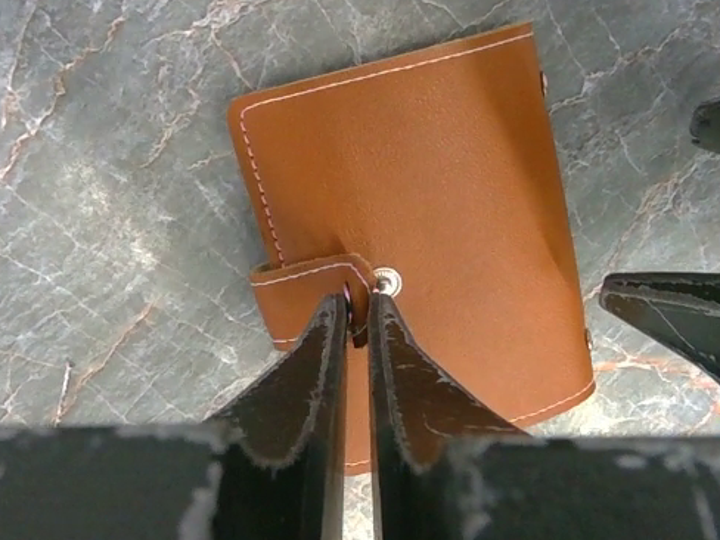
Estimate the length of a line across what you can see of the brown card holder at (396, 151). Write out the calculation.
Real size ~ 8.3 cm
Edge pixels: (251, 279), (565, 216)
Size in the image = sqrt((565 - 251)**2 + (279 - 216)**2) = 320 px
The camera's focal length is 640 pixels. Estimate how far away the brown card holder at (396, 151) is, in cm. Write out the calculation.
Depth = focal length * real size / size in the image = 640 * 8.3 / 320 = 16.6 cm
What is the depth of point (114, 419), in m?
0.174
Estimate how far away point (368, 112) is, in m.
0.153
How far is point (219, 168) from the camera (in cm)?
16.1
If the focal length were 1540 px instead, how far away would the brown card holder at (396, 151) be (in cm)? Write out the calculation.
Depth = focal length * real size / size in the image = 1540 * 8.3 / 320 = 39.9 cm
